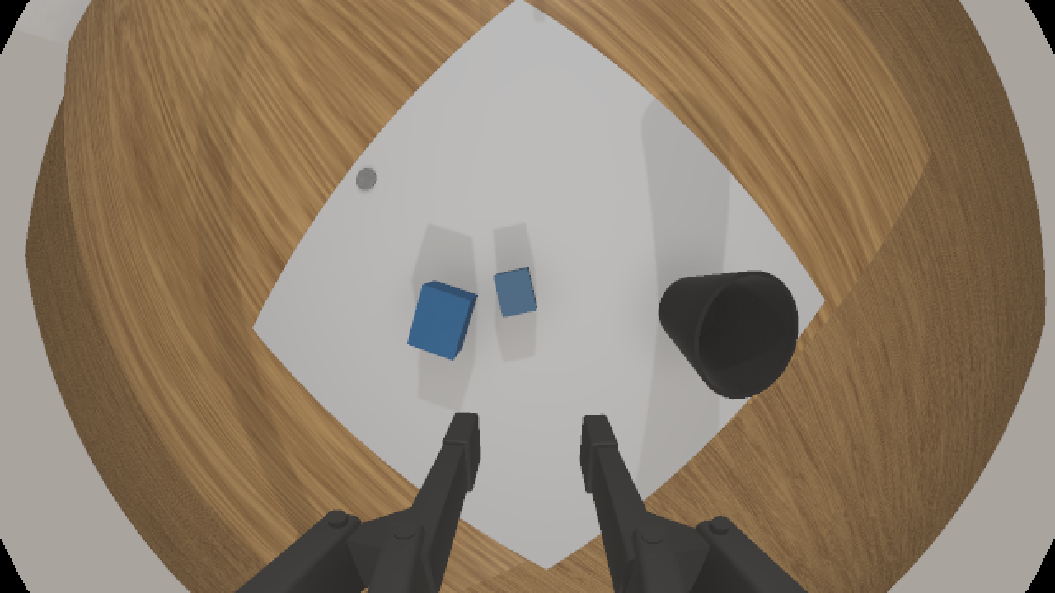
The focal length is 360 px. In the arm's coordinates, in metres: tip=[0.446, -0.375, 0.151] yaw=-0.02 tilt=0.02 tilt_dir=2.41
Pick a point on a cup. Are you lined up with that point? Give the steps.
Cup: at (732, 328)
Going straight down, the gripper lands at: (534, 326)
Error right in the picture ≈ 0.158 m
Error up in the picture ≈ 0.007 m
Picture right, in the arm's axes = (cos(yaw), sin(yaw)) = (cos(-0.02), sin(-0.02)) = (1.000, -0.020)
Picture up, in the arm's axes = (-sin(yaw), cos(yaw)) = (0.020, 1.000)
Move = error right × picture right + error up × picture up = 0.158 × (1.000, -0.020) + 0.007 × (0.020, 1.000) = (0.158, 0.004) m
Goal = tip + move = (0.446, -0.375) + (0.158, 0.004) = (0.604, -0.371) m
Length of the move = √(0.158² + 0.004²) = 0.158 m
Lined up (within 0.02 m)? 0.158 ≥ 0.02, so no
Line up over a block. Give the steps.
Block: at (515, 292)
Going straight down, the gripper lands at: (534, 326)
Error right in the picture ≈ -0.015 m
Error up in the picture ≈ 0.031 m
Picture right, in the arm's axes = (cos(yaw), sin(yaw)) = (cos(-0.02), sin(-0.02)) = (1.000, -0.020)
Picture up, in the arm's axes = (-sin(yaw), cos(yaw)) = (0.020, 1.000)
Move = error right × picture right + error up × picture up = -0.015 × (1.000, -0.020) + 0.031 × (0.020, 1.000) = (-0.014, 0.031) m
Goal = tip + move = (0.446, -0.375) + (-0.014, 0.031) = (0.432, -0.344) m
Length of the move = √((-0.014)² + 0.031²) = 0.034 m
Lined up to begin with (within 0.02 m)? 0.034 ≥ 0.02, so no
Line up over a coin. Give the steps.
Coin: at (366, 178)
Going straight down, the gripper lands at: (534, 326)
Error right in the picture ≈ -0.144 m
Error up in the picture ≈ 0.123 m
Picture right, in the arm's axes = (cos(yaw), sin(yaw)) = (cos(-0.02), sin(-0.02)) = (1.000, -0.020)
Picture up, in the arm's axes = (-sin(yaw), cos(yaw)) = (0.020, 1.000)
Move = error right × picture right + error up × picture up = -0.144 × (1.000, -0.020) + 0.123 × (0.020, 1.000) = (-0.142, 0.126) m
Goal = tip + move = (0.446, -0.375) + (-0.142, 0.126) = (0.304, -0.249) m
Length of the move = √((-0.142)² + 0.126²) = 0.190 m
Lined up to begin with (within 0.02 m)? 0.190 ≥ 0.02, so no
